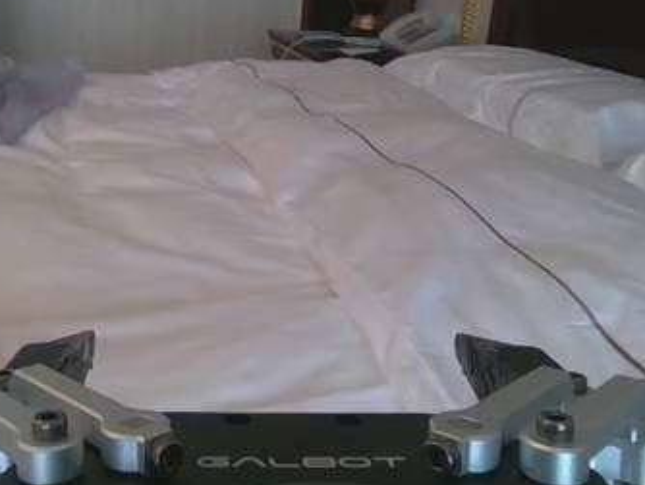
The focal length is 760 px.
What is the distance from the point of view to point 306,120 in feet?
4.02

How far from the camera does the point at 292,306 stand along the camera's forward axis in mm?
756

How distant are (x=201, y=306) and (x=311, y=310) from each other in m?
0.11

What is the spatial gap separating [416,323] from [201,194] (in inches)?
16.69

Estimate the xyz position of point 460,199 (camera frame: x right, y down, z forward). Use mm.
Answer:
(160, -52, 912)

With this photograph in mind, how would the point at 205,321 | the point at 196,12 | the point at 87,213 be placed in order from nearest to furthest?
the point at 205,321, the point at 87,213, the point at 196,12

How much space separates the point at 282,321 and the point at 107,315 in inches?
6.55

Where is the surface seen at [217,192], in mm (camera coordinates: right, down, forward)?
(-144, -69, 1027)

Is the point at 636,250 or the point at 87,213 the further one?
the point at 87,213

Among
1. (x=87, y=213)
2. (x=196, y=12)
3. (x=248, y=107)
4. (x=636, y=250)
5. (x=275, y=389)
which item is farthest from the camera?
(x=196, y=12)

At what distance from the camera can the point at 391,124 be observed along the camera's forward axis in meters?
1.25

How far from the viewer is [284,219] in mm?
963

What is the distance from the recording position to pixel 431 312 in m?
0.71

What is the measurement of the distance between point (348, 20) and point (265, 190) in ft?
9.46

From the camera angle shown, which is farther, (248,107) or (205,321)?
(248,107)

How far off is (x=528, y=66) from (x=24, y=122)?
1.18 meters

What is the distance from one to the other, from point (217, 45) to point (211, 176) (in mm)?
2900

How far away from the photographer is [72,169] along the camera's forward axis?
42.66 inches

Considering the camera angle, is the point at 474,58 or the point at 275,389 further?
the point at 474,58

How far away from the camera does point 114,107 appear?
1467 millimetres

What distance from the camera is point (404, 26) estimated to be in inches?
94.78

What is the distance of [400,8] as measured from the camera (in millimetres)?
2722

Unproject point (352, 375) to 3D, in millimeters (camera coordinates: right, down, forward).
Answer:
(24, 110, 655)
